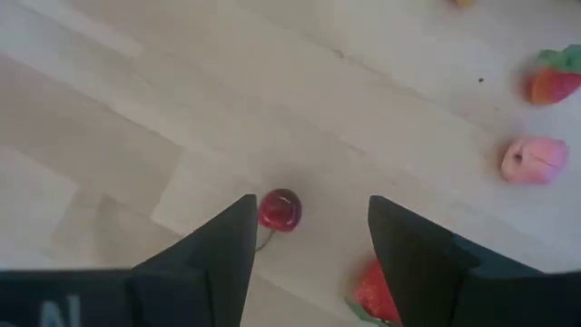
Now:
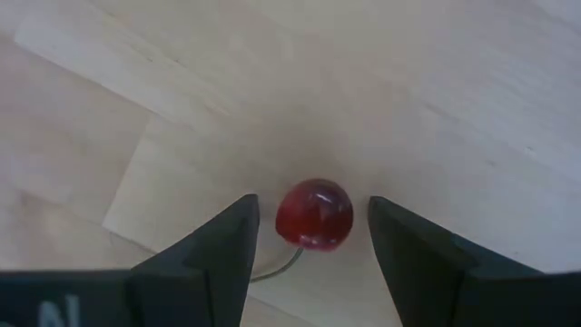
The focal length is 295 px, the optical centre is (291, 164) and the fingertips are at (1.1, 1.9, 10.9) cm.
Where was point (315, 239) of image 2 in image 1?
[281, 222]
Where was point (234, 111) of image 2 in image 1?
[235, 150]
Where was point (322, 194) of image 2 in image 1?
[284, 198]
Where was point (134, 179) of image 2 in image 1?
[173, 190]
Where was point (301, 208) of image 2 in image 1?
[271, 206]
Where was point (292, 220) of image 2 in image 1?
[267, 213]
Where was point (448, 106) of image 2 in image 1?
[363, 147]
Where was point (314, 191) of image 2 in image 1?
[279, 195]
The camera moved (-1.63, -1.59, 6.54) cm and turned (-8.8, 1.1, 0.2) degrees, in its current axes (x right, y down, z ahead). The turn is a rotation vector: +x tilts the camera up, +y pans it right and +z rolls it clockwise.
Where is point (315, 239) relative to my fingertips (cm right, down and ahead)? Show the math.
Same point in image 1: (281, 222)
Lens distortion: small
Without the rotation = (281, 222) rotated by (8.8, -1.1, -0.2) degrees = (276, 176)
Disparity in y = 176 - 239 = -63 px
Pixels from centre = 176 - 164 = 12 px
Depth = (focal length · move down - pixels from centre · move ahead) / disparity = (295 · (-1.59) - 12 · 6.54) / (-63) = (-469.05 - 78.48) / (-63) = -547.53 / (-63) = 8.7 cm
Right of the camera = (x - centre x) · depth / focal length = (315 - 291) · 8.7 / 295 = 0.7 cm
Down from the camera = (y - centre y) · depth / focal length = (239 - 164) · 8.7 / 295 = 2.2 cm
Offset = (right, down, depth) - fingertips = (0.7, 2.2, 8.7) - (1.1, 1.9, 10.9) = (-0.4, 0.3, -2.2) cm
Would closing now pinch that exact spot? yes
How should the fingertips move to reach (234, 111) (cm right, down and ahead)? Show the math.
Same point in image 1: (235, 150)
Lens distortion: small
Without the rotation = (235, 150) rotated by (8.8, -1.1, -0.2) degrees = (228, 104)
Disparity in y = 104 - 111 = -7 px, too small to triangulate
Depth ≈ 9.9 cm
Right of the camera = (x - centre x) · depth / focal length = (234 - 291) · 9.9 / 295 = -1.9 cm
Down from the camera = (y - centre y) · depth / focal length = (111 - 164) · 9.9 / 295 = -1.8 cm
Offset = (right, down, depth) - fingertips = (-1.9, -1.8, 9.9) - (1.1, 1.9, 10.9) = (-3.0, -3.7, -1.0) cm
Would closing now pinch that exact spot? no
